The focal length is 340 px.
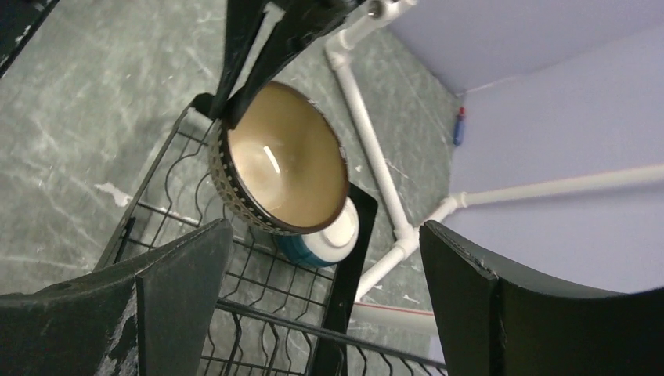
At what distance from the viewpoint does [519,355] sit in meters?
0.07

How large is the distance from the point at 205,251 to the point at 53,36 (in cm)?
36.3

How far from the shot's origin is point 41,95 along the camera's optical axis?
32.3 centimetres

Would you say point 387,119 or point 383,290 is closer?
point 383,290

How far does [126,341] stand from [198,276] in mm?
38

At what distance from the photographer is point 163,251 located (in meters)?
0.10

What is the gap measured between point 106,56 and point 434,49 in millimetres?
631

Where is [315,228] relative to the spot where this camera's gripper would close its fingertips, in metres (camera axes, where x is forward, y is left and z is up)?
(0.086, 0.010, -0.010)

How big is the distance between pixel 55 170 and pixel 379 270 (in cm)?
43.8

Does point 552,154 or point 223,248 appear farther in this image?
point 552,154

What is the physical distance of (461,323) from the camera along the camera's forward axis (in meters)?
0.10

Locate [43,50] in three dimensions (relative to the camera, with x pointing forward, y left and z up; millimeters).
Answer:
(328, 288, 133)

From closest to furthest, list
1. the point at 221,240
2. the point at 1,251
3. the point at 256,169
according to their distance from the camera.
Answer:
the point at 221,240 < the point at 256,169 < the point at 1,251

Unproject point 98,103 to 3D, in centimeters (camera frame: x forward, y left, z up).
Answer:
(35.2, 25.1, 8.6)

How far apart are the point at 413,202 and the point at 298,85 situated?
0.32 meters

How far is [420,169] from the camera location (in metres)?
0.71

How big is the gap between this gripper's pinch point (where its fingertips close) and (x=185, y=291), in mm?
62

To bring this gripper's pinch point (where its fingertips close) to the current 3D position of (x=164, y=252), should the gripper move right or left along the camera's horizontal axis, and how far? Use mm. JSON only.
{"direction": "left", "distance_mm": 47}

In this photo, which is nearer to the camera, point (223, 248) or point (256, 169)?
point (223, 248)

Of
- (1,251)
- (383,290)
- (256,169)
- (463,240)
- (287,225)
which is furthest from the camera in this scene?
(383,290)

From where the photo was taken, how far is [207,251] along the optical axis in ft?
0.40

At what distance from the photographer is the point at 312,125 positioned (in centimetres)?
27.6

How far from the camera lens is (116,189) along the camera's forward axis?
1.154 feet

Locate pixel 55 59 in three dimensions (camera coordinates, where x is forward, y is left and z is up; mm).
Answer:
(333, 281, 126)

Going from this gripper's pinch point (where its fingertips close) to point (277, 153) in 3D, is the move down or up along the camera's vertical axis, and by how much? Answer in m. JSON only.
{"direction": "up", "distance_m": 0.046}

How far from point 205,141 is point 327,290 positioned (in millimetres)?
270

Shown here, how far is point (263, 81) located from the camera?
18.1cm
